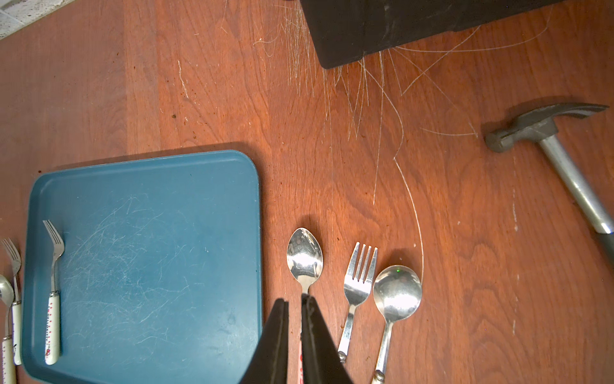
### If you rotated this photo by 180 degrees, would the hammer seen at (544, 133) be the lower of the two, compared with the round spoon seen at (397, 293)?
yes

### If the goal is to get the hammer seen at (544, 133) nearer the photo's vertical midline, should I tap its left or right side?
right

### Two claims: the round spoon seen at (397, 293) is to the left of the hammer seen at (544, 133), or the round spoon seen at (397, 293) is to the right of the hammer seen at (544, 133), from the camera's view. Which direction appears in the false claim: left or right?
right

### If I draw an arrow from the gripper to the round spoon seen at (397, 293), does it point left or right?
right

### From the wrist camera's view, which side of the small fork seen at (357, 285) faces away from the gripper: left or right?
right

